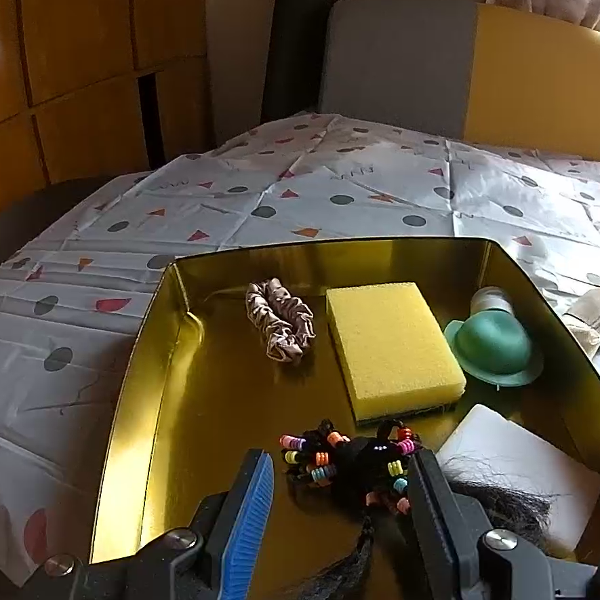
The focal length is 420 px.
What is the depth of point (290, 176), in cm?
55.7
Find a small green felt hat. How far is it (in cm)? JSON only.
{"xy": [493, 350], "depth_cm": 26.0}
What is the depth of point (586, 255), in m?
0.443
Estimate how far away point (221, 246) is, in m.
0.419
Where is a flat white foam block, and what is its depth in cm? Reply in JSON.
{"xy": [525, 472], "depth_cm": 20.9}
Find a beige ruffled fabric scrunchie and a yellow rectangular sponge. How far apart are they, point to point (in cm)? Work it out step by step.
Beige ruffled fabric scrunchie: pixel (281, 320), depth ≈ 31.0 cm
Yellow rectangular sponge: pixel (393, 350), depth ≈ 25.9 cm
Difference across the image ≈ 8.0 cm
Depth difference = 31.0 - 25.9 = 5.1 cm
Distance = √(difference across the image² + depth difference²) = √(8.0² + 5.1²) = 9.5 cm
